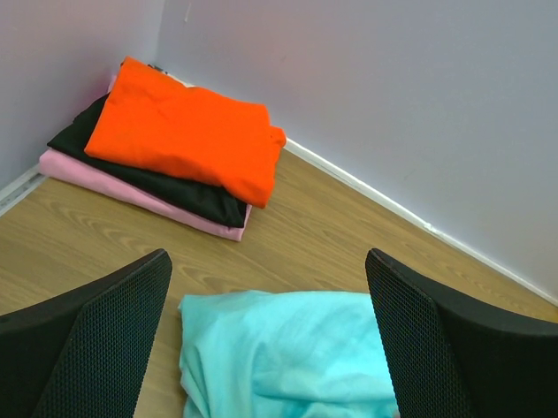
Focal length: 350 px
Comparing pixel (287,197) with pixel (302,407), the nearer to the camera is pixel (302,407).
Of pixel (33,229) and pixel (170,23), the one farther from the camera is pixel (170,23).
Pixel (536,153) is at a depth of 55.4 cm.
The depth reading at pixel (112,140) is 40.0 cm.
